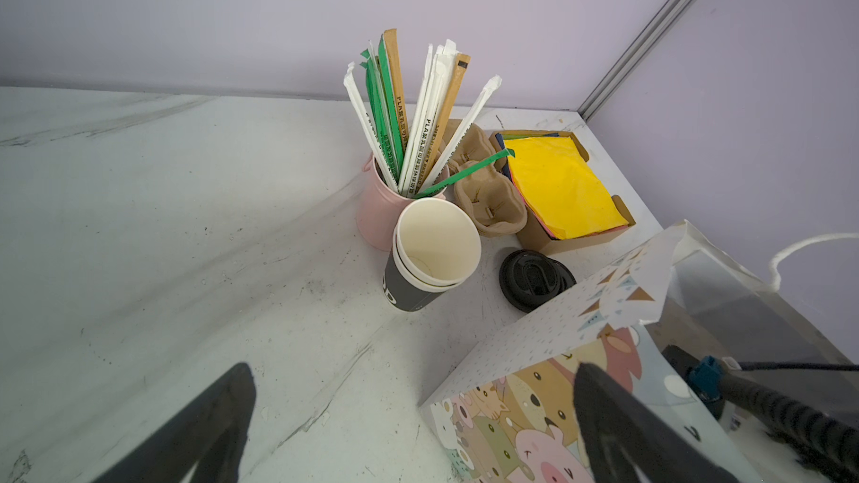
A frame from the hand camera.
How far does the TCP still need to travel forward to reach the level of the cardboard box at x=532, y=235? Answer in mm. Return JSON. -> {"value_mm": 350}
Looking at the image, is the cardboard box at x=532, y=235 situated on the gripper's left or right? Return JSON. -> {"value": "right"}
